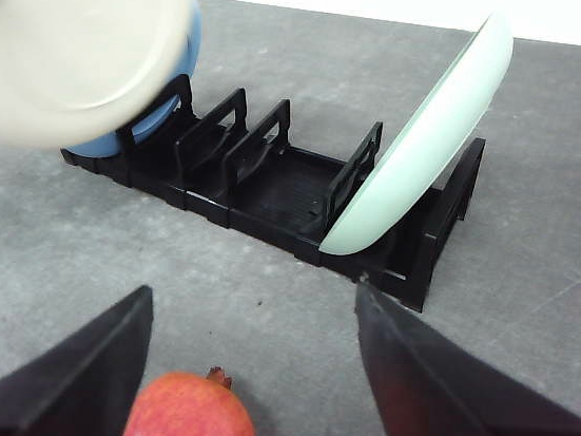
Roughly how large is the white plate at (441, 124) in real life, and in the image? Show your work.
True size ≈ 16.1 cm
Edge pixels: (345, 254), (510, 32)
Apparent size = √((510 - 345)² + (254 - 32)²) = 277 px
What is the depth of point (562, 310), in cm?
33.8
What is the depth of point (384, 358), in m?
0.102
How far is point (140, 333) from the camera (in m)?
0.111
